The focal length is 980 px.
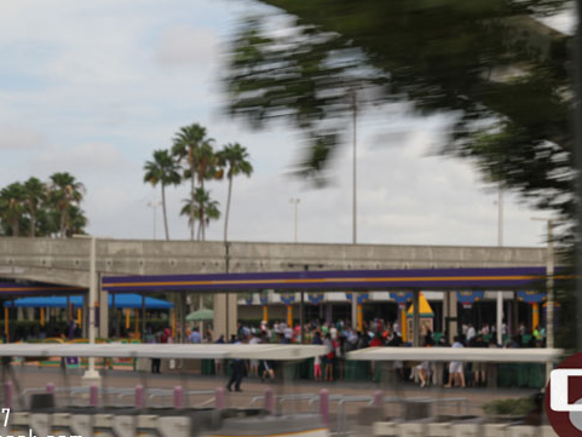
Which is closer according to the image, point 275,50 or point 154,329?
point 275,50

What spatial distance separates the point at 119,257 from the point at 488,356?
42.0 meters

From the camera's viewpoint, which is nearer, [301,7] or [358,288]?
[301,7]

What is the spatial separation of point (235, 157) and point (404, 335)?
23912mm

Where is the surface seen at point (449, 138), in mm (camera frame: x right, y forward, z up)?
(674, 4184, 340)

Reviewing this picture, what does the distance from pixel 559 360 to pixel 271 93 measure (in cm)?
146

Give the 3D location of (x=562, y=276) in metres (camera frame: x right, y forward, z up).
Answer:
(1.16, 4.22, -0.25)

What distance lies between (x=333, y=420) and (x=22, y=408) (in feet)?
20.0

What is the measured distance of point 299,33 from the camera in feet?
11.6

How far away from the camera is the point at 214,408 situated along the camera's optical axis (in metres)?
11.3

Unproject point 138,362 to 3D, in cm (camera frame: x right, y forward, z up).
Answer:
(-169, 1090, -160)

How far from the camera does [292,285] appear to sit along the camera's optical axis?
108 feet

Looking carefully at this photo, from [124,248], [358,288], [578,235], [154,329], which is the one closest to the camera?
[578,235]

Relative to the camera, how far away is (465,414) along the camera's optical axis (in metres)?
10.2

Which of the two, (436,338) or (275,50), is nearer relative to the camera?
(275,50)

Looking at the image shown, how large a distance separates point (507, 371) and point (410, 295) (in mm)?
27502

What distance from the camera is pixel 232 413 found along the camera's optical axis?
434 inches

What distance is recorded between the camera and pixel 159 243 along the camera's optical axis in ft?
167

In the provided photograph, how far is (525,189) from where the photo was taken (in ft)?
14.6

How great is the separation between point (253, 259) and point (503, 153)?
1874 inches

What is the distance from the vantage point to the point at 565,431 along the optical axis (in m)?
2.63

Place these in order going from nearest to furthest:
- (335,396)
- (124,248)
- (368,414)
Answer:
(368,414) → (335,396) → (124,248)

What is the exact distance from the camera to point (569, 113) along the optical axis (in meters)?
4.13
